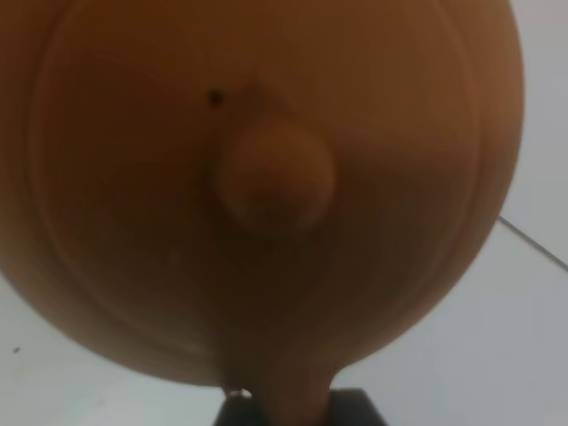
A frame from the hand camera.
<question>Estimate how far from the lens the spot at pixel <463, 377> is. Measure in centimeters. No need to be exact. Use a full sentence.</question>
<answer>The spot at pixel <463, 377> appears at a camera distance of 53 centimeters.</answer>
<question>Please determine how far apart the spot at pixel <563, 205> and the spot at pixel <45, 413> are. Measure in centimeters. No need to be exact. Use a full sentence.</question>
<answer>Taking depth into account, the spot at pixel <563, 205> and the spot at pixel <45, 413> are 32 centimeters apart.</answer>
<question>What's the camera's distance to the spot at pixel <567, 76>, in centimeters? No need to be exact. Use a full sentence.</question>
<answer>As far as I can tell, the spot at pixel <567, 76> is 43 centimeters from the camera.</answer>
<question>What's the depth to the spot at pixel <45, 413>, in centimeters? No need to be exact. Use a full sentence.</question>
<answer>The photo places the spot at pixel <45, 413> at a depth of 35 centimeters.</answer>
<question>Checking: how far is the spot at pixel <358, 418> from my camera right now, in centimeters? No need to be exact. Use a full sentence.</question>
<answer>From the lens, the spot at pixel <358, 418> is about 10 centimeters away.</answer>
